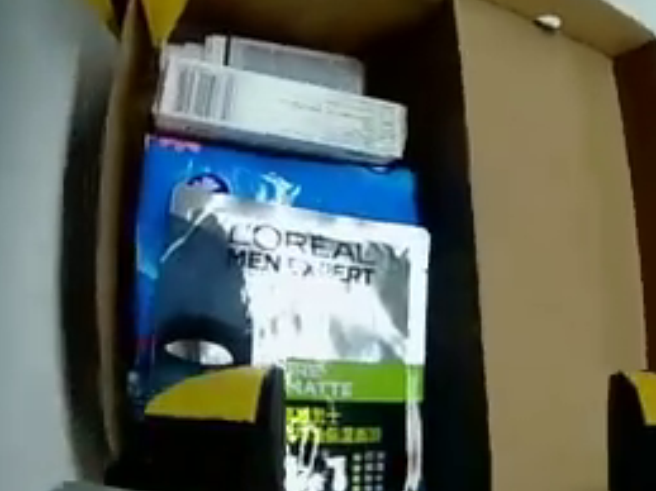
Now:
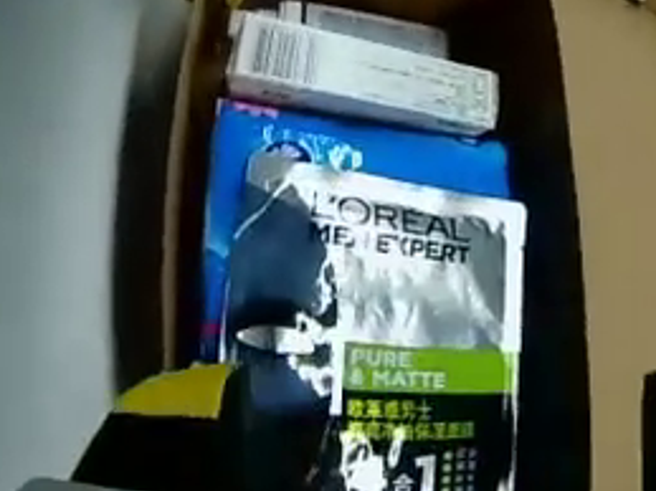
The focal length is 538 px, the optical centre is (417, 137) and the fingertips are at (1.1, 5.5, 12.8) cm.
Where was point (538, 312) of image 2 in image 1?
[442, 327]
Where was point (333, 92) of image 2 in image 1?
[247, 129]
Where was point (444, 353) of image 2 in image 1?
[351, 365]
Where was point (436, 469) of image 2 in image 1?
[347, 469]
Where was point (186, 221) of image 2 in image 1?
[121, 244]
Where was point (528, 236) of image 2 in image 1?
[432, 259]
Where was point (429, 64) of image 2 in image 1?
[339, 99]
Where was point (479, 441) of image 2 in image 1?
[386, 445]
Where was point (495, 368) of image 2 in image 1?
[399, 379]
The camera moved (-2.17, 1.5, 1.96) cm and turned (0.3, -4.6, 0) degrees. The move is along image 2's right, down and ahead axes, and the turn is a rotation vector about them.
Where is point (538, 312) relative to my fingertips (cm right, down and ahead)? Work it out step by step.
In image 1: (442, 327)
Lens distortion: too large to triangulate
Estimated depth ~ 22.1 cm
Right of the camera ~ 5.2 cm
Down from the camera ~ 7.7 cm
From the fingertips = (right, down, depth) - fingertips = (5.2, 7.7, 22.1) - (1.1, 5.5, 12.8) = (4.1, 2.2, 9.3) cm
Would closing now pinch that exact spot? no
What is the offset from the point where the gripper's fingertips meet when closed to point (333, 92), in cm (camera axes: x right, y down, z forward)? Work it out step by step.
In image 1: (247, 129)
Lens distortion: too large to triangulate
Estimated depth ~ 21.1 cm
Right of the camera = (x - centre x) * depth / focal length = (333 - 417) * 21.1 / 538 = -3.3 cm
Down from the camera = (y - centre y) * depth / focal length = (92 - 137) * 21.1 / 538 = -1.8 cm
From the fingertips = (right, down, depth) - fingertips = (-3.3, -1.8, 21.1) - (1.1, 5.5, 12.8) = (-4.4, -7.3, 8.3) cm
Would closing now pinch that exact spot? no
